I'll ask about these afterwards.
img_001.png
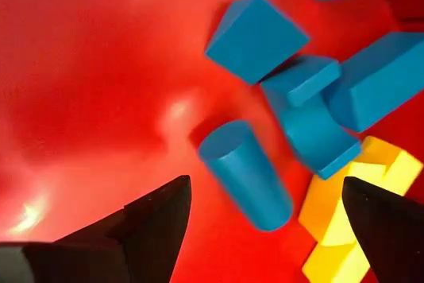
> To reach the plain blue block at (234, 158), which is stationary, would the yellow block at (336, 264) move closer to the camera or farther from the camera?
closer
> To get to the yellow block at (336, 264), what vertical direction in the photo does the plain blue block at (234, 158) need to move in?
down
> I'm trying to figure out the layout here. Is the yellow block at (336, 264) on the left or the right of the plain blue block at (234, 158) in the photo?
right
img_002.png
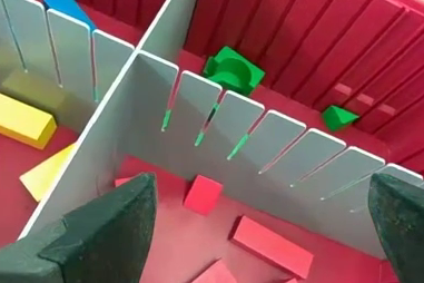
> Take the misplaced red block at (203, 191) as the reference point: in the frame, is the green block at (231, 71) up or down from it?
up
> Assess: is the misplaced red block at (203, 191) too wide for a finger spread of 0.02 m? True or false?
true
